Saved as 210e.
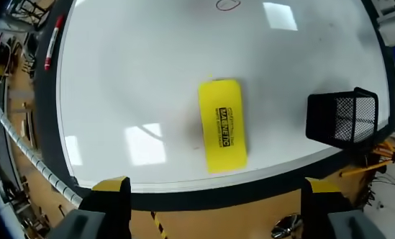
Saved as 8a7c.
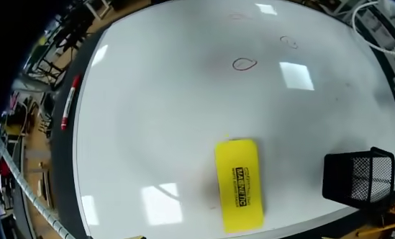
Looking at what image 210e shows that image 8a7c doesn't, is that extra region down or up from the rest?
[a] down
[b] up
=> a
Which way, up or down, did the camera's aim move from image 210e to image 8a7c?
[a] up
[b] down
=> a
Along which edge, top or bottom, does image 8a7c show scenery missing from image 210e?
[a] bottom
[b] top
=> b
